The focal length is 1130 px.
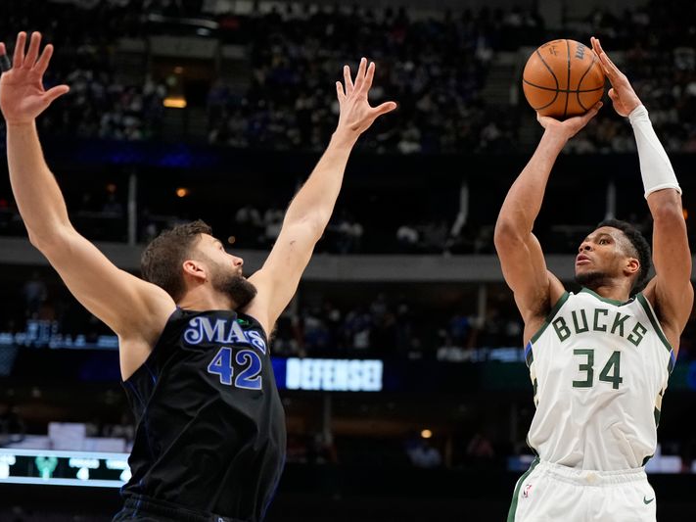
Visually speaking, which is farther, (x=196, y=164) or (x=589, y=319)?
(x=196, y=164)

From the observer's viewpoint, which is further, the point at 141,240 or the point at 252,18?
the point at 252,18

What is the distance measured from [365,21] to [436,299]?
9.61 meters

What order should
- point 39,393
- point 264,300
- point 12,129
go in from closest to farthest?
point 12,129 → point 264,300 → point 39,393

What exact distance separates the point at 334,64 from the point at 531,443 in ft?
98.9

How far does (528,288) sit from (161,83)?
30.4m

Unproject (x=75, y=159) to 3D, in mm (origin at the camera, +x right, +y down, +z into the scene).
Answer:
(-7658, -2865, 31843)

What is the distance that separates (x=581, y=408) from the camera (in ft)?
18.1

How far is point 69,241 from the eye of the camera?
403cm

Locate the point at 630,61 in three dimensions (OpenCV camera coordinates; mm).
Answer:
(8571, -6050, 34217)

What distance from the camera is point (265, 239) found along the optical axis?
30290mm

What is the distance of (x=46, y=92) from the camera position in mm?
3906

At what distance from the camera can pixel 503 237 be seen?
5681 millimetres

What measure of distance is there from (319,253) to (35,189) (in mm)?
27177

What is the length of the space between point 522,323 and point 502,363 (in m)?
2.24

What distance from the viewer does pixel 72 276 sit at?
161 inches

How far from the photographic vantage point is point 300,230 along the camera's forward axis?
204 inches

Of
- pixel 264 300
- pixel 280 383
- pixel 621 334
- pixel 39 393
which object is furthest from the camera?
pixel 39 393

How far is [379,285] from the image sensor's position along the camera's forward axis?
33184 millimetres

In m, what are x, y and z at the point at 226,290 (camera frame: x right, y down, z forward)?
(-0.49, 0.12, 4.57)

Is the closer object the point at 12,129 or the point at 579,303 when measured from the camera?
the point at 12,129

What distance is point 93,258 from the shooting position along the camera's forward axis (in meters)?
4.06

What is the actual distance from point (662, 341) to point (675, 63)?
2992cm
